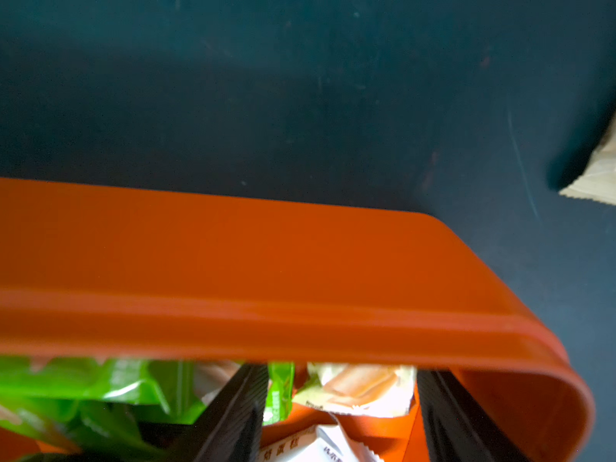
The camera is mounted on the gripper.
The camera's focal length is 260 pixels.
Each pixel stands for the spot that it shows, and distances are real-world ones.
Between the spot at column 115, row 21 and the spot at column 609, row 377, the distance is 260 millimetres.
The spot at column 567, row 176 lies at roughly 89 millimetres from the camera.
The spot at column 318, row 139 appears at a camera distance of 88 millimetres.
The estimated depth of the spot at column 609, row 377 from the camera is 127 millimetres.
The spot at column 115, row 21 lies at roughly 78 millimetres from the camera.
